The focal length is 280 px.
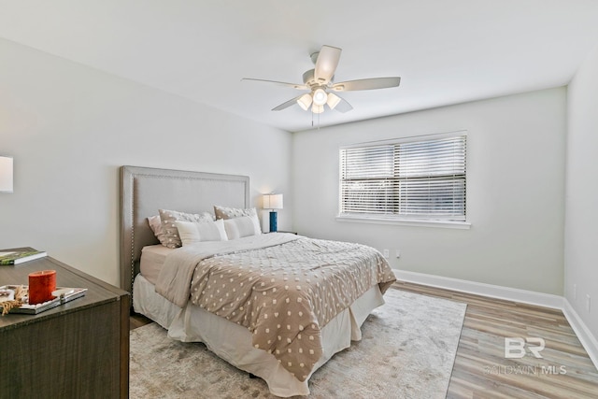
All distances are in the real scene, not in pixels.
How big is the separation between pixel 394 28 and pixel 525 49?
4.04ft

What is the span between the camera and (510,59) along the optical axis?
2541mm

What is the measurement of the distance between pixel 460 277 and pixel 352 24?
338 cm

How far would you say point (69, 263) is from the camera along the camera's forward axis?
2.62 metres

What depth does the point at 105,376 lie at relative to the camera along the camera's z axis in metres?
1.07

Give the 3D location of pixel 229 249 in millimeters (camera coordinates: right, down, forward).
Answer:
(-660, 478, 2643)

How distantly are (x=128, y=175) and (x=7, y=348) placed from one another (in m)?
2.38

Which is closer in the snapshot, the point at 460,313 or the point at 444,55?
the point at 444,55

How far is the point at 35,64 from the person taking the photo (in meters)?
2.43

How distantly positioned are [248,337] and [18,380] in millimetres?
1247

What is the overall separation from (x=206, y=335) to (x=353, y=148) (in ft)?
11.7

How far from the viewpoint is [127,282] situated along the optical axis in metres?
2.96

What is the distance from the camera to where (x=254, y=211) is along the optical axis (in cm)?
408

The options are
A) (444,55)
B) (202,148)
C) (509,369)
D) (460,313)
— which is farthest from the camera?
(202,148)

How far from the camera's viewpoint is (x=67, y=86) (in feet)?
8.57

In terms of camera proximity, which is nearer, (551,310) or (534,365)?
(534,365)

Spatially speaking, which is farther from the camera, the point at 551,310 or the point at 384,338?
the point at 551,310

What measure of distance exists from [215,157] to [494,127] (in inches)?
145

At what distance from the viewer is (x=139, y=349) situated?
2.32 metres

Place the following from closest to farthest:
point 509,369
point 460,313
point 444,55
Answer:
point 509,369 < point 444,55 < point 460,313

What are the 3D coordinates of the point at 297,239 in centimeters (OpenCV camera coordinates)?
(-2, 49, 339)

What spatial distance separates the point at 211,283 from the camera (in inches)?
85.5

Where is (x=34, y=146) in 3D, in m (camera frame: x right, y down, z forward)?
(-2.31, -0.47, 2.43)
